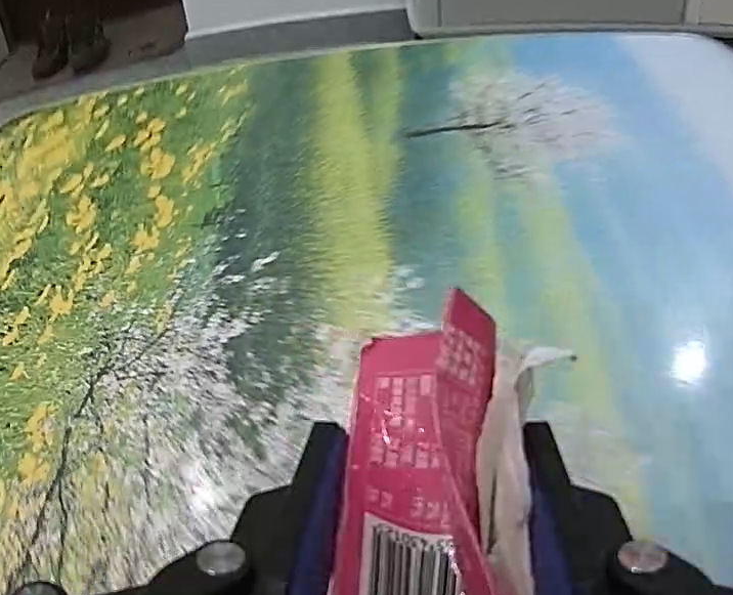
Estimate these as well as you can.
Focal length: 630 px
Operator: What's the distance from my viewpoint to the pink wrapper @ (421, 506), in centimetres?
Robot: 9.9 cm
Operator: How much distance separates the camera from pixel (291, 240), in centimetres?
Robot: 28.2 cm
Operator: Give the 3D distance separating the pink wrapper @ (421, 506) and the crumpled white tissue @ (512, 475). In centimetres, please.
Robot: 1.7 cm
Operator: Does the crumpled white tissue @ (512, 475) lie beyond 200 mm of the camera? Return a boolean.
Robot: false
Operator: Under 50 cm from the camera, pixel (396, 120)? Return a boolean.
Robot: true
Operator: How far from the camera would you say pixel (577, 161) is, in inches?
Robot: 11.9 in
